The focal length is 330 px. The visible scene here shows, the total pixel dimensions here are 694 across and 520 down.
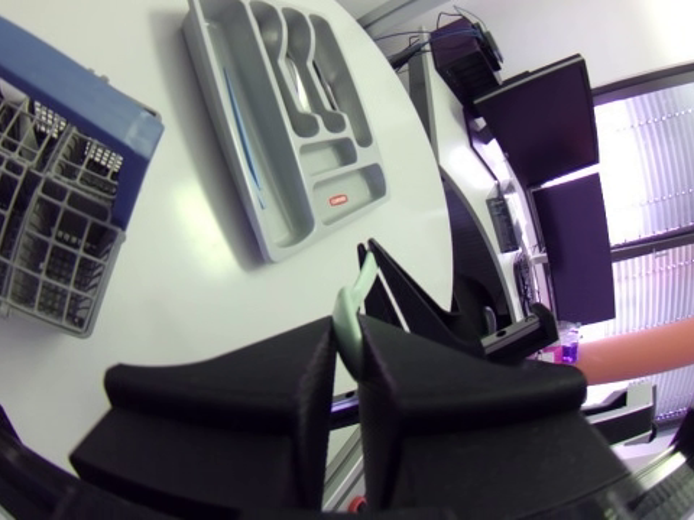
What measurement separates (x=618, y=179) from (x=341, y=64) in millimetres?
2175

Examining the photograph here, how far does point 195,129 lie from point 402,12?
2.133 ft

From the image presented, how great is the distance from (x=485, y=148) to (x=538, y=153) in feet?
0.82

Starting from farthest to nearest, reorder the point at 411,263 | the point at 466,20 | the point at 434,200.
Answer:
the point at 466,20 > the point at 434,200 > the point at 411,263

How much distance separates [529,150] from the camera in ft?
3.78

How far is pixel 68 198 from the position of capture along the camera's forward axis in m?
0.12

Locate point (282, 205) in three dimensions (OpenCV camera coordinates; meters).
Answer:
(-0.081, -0.068, 0.403)

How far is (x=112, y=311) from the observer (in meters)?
0.23

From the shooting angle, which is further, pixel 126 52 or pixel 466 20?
pixel 466 20

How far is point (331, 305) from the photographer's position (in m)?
0.45

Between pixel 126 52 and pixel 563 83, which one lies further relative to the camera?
pixel 563 83

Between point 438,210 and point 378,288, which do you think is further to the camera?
point 438,210

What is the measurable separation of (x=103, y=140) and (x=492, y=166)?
150.3cm

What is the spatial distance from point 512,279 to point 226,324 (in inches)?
52.05

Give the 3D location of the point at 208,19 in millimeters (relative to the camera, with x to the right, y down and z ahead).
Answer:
(-189, -323, 327)

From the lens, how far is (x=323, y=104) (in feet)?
1.53

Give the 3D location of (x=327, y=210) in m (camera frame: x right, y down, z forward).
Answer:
(-0.028, -0.071, 0.463)

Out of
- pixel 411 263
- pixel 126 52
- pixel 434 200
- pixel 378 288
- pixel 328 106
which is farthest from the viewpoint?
pixel 434 200

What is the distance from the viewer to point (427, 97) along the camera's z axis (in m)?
0.98

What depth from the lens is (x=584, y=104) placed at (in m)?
0.87

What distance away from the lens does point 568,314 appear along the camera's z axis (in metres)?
1.60

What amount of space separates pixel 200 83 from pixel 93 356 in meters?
0.32

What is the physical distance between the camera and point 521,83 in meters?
0.86
